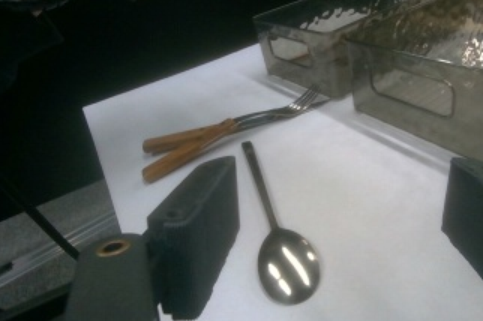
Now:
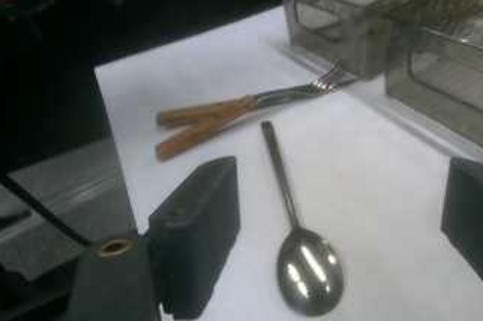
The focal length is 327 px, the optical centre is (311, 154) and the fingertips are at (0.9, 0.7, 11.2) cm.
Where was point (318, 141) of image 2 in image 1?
[295, 155]
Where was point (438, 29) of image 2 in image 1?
[396, 49]
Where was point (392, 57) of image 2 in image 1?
[357, 77]
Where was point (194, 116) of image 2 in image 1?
[178, 141]
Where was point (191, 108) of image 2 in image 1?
[175, 134]
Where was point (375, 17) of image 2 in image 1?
[339, 42]
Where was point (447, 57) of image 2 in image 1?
[402, 69]
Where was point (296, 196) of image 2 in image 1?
[275, 202]
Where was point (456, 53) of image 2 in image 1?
[408, 64]
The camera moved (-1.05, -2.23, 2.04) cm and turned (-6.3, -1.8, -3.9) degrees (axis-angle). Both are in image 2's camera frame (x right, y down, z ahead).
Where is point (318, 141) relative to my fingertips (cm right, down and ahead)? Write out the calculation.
In image 1: (295, 155)
Lens distortion: small
Without the rotation = (295, 155) rotated by (6.3, 1.8, 3.9) degrees = (306, 118)
Disparity in y = 118 - 141 = -23 px
Pixels from centre = 118 - 154 = -36 px
Depth = (focal length * move down - pixels from centre * move ahead) / disparity = (327 * (-2.23) - (-36) * 2.04) / (-23) = (-729.21 - (-73.44)) / (-23) = -655.77 / (-23) = 28.5 cm
Right of the camera = (x - centre x) * depth / focal length = (318 - 311) * 28.5 / 327 = 0.6 cm
Down from the camera = (y - centre y) * depth / focal length = (141 - 154) * 28.5 / 327 = -1.1 cm
Offset = (right, down, depth) - fingertips = (0.6, -1.1, 28.5) - (0.9, 0.7, 11.2) = (-0.3, -1.8, 17.3) cm
Is that point where the fingertips would close? no
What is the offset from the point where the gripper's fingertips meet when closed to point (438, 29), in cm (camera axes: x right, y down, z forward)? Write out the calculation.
In image 1: (396, 49)
Lens distortion: small, but the point shifts too little to triangulate reliably
Depth by eye ~ 31.7 cm
Right of the camera = (x - centre x) * depth / focal length = (438 - 311) * 31.7 / 327 = 12.3 cm
Down from the camera = (y - centre y) * depth / focal length = (29 - 154) * 31.7 / 327 = -12.1 cm
Offset = (right, down, depth) - fingertips = (12.3, -12.1, 31.7) - (0.9, 0.7, 11.2) = (11.4, -12.8, 20.5) cm
Is that point where the fingertips would close? no
